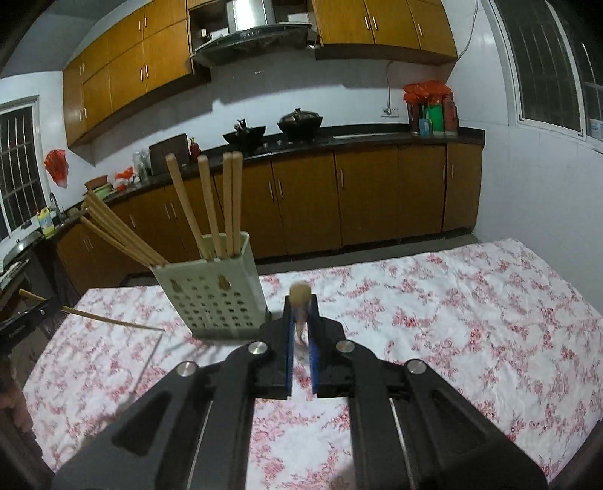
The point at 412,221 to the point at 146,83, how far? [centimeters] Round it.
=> 228 centimeters
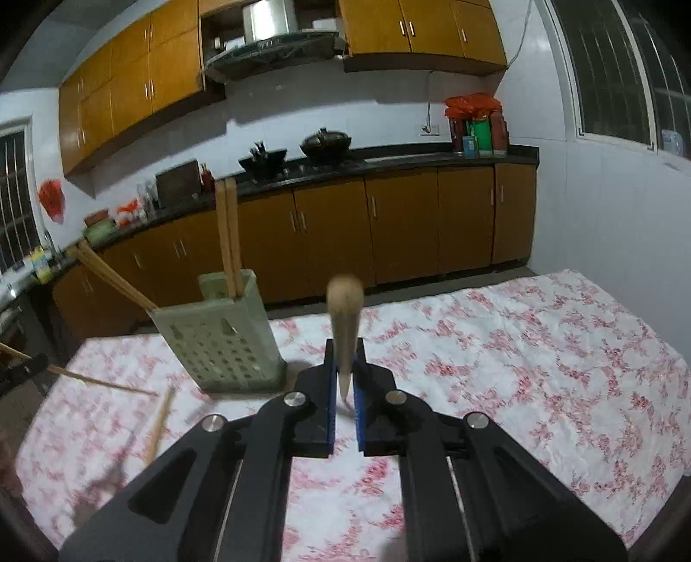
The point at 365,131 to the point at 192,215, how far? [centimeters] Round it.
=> 129 centimeters
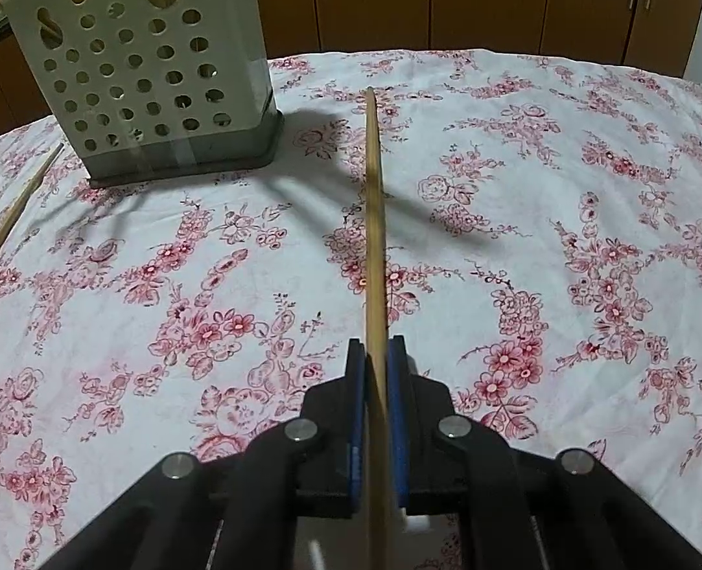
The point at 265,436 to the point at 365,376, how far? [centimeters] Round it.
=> 4 centimeters
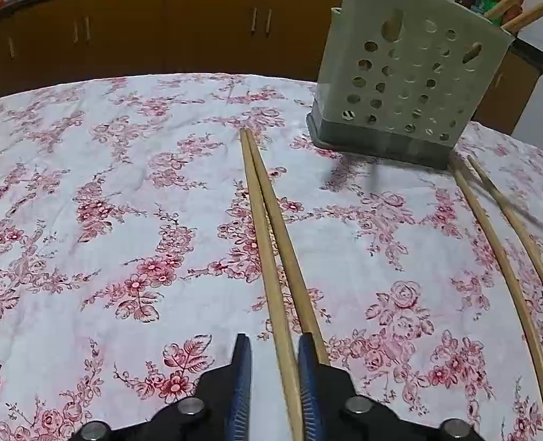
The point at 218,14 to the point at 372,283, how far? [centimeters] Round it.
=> 132 centimeters
